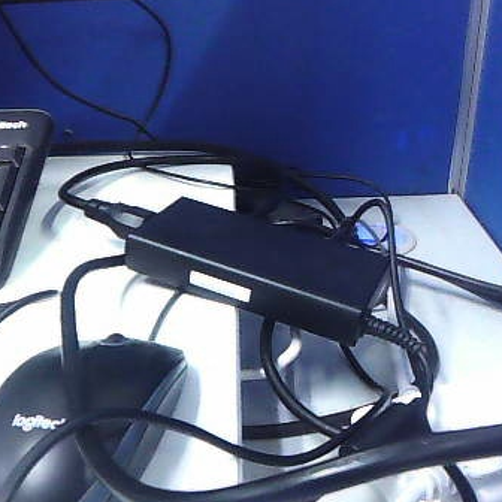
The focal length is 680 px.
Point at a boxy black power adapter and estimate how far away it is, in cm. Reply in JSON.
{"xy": [307, 281], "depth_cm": 33.2}
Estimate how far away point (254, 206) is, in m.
0.506
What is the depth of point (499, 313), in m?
0.437
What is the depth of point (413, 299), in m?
0.458
